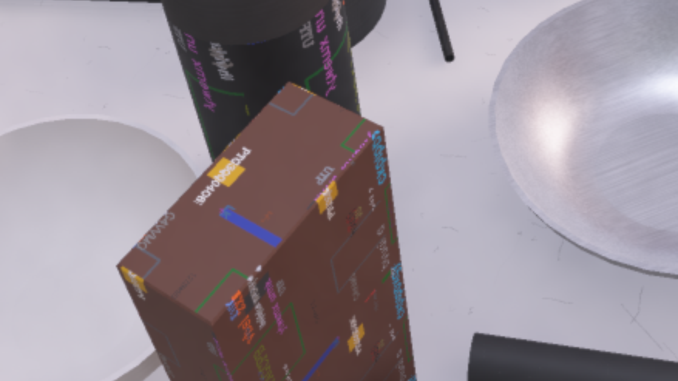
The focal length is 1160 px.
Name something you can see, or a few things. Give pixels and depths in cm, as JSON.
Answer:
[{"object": "box", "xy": [280, 301], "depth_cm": 37.8}]

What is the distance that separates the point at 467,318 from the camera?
1.795ft

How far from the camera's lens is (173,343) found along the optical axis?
1.267 ft

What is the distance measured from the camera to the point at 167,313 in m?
0.366

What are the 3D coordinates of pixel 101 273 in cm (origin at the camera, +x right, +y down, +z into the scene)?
(-11.9, 4.2, 58.0)

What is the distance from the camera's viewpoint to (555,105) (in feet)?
1.960

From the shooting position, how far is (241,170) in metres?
0.381

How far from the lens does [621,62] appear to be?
0.609 meters

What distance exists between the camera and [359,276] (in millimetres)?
423

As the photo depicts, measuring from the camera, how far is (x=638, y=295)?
0.545 metres
